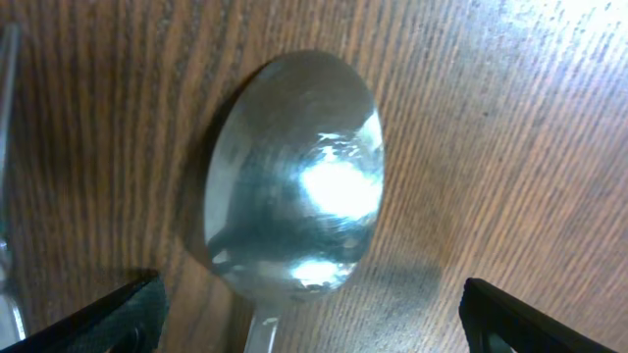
Operator: Work out how much the end effector should move sideways and vertically to point at the spoon @ x=295, y=177.
Robot: Left: 0.3 cm and up: 3.8 cm
Operator: For this image, determine the depth of the spoon @ x=295, y=177.
Robot: 7.7 cm
